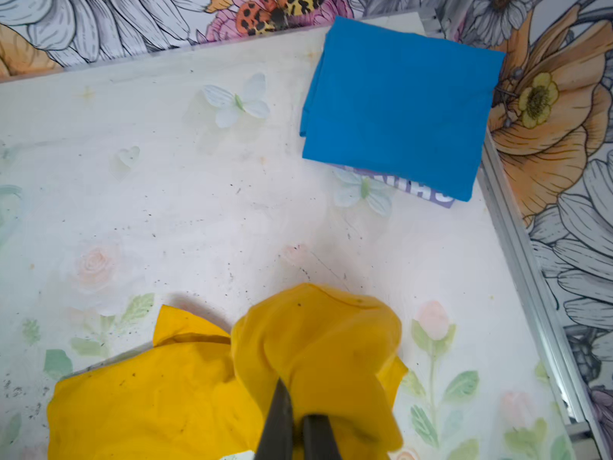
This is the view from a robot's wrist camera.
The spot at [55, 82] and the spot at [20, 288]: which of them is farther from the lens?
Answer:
The spot at [55, 82]
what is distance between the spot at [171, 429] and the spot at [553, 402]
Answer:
Around 46.9 cm
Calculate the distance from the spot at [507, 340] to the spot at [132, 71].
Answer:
Around 67.9 cm
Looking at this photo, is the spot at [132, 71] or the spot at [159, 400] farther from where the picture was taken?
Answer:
The spot at [132, 71]
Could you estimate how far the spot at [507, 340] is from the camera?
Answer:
Around 33.5 cm
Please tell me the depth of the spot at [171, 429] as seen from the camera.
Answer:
Around 29.6 cm
